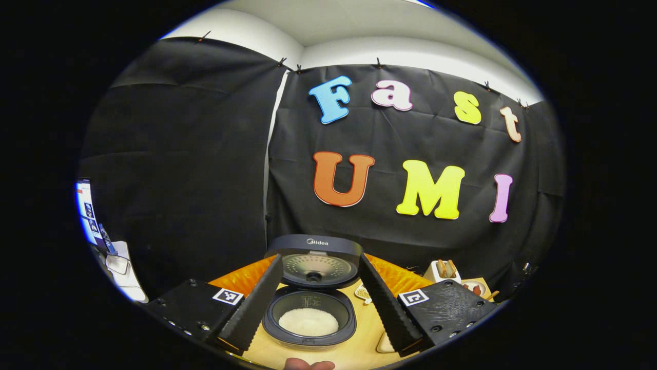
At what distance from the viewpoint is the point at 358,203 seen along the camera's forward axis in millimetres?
788

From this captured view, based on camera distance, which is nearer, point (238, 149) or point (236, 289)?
point (236, 289)

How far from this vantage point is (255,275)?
0.098 m

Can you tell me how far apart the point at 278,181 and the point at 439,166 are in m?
0.857

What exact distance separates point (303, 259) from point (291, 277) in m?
0.102

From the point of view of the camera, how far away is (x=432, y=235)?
0.644 meters

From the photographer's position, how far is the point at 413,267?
65.8 centimetres

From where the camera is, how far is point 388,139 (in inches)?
29.57

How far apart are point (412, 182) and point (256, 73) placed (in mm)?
1112

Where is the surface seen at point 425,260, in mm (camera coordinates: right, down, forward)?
(495, 422, 639)

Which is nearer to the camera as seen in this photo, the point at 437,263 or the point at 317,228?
the point at 437,263

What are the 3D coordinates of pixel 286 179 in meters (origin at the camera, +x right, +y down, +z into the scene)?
(-0.230, -0.048, 0.897)

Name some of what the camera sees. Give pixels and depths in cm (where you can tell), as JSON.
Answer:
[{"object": "small logo", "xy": [315, 242], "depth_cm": 25.6}, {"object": "lid", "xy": [315, 264], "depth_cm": 31.3}, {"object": "white rice", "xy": [309, 321]}]

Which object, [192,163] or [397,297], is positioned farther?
[192,163]

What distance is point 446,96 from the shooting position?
0.603m

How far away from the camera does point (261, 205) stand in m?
0.916

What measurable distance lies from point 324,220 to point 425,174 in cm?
57.5

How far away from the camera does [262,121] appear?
0.824 metres
